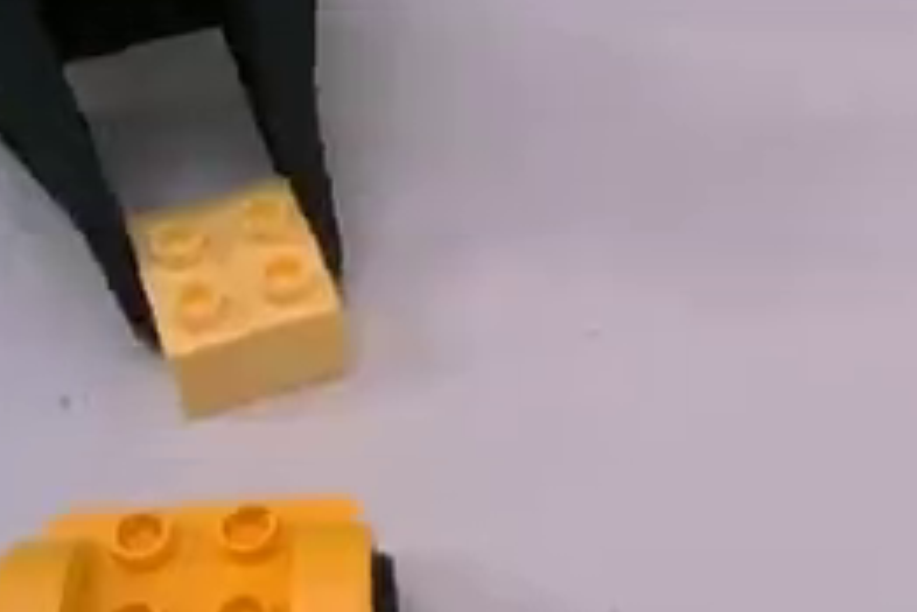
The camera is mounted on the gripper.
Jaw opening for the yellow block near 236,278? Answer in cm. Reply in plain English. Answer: A grasp on the yellow block near 236,278 requires a jaw opening of about 3.1 cm.
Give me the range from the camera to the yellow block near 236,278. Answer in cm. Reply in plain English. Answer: The distance between the lens and the yellow block near 236,278 is 25.3 cm.
